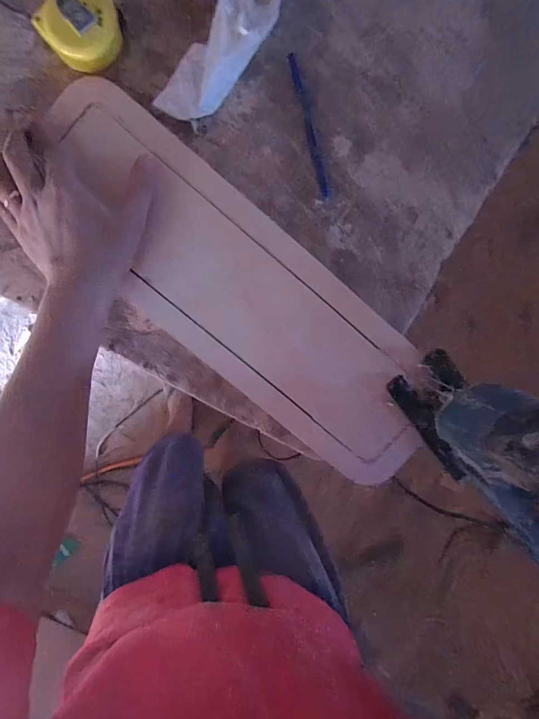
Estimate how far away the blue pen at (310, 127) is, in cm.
36.2
